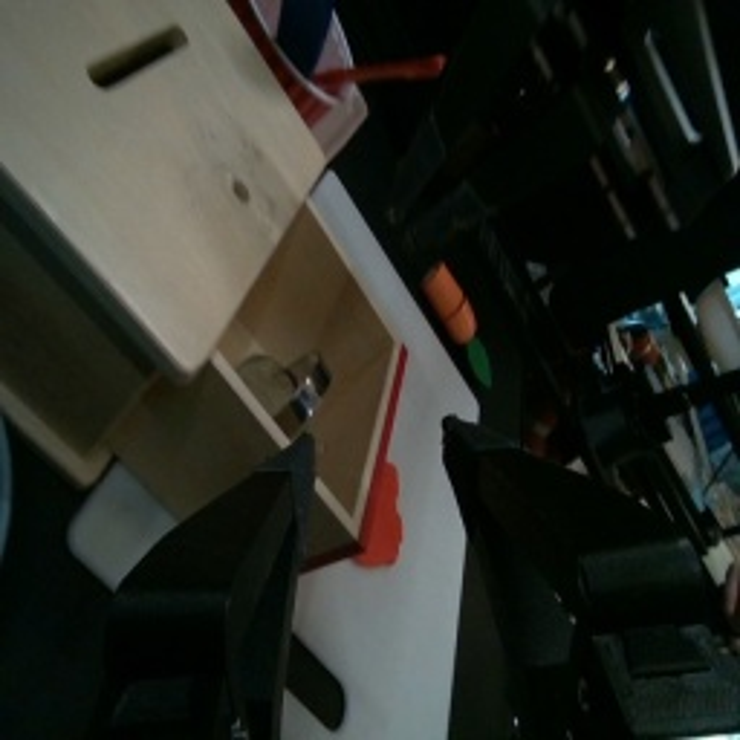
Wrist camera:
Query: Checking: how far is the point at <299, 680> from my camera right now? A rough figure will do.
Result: 259 mm
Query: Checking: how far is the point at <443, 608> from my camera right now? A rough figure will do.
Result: 374 mm
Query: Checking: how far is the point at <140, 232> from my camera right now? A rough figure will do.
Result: 146 mm
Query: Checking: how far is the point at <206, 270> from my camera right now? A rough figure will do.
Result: 162 mm
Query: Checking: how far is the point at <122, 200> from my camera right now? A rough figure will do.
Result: 144 mm
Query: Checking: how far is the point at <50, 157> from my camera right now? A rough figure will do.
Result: 131 mm
